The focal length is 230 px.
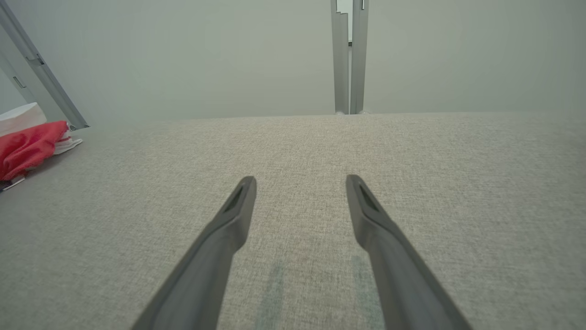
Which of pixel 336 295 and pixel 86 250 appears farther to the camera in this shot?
pixel 86 250

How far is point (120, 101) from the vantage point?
2.475ft

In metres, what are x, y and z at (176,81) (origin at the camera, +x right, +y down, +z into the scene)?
(-0.344, -0.246, 0.665)

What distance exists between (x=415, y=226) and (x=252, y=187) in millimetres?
112

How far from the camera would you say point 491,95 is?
497 mm

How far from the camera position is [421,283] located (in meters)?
0.061

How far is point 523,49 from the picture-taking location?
430 millimetres

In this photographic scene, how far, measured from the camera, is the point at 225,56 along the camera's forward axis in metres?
0.588

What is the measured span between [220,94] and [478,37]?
629 mm

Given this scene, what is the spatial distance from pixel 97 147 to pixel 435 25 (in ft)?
2.129

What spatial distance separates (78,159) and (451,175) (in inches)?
17.39

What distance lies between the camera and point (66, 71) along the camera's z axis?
726mm

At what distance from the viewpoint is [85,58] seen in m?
0.681

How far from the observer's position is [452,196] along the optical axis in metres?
0.162

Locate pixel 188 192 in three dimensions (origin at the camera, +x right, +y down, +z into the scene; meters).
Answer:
(-0.095, 0.025, 0.206)

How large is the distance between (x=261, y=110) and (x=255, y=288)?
58.1cm

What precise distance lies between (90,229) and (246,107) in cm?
53.0

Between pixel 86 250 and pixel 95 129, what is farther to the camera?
pixel 95 129

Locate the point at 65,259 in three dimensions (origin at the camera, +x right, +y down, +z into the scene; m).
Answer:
(-0.174, 0.073, 0.165)

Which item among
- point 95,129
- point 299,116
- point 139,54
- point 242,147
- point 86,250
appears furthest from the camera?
point 139,54

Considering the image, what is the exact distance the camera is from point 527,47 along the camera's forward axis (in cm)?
42.8

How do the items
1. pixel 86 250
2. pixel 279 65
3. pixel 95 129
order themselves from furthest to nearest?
pixel 279 65
pixel 95 129
pixel 86 250

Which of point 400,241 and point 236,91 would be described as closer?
point 400,241
